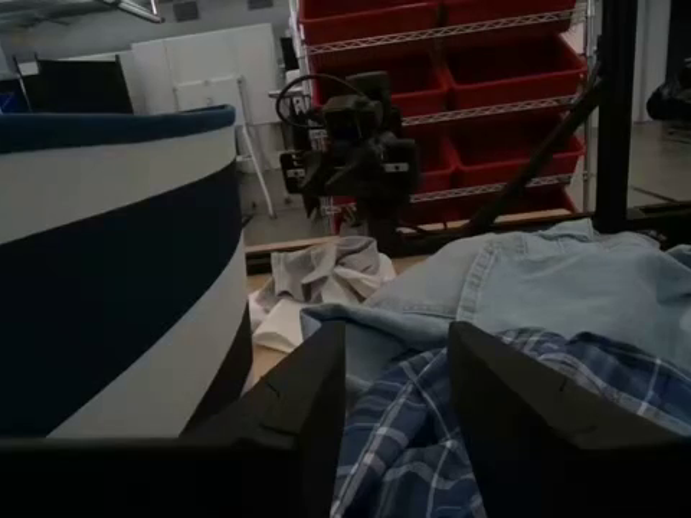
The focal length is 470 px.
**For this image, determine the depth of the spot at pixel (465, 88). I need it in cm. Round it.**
~194 centimeters

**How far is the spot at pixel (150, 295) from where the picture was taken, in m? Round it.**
~0.20 meters

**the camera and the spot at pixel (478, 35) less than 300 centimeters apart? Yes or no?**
yes

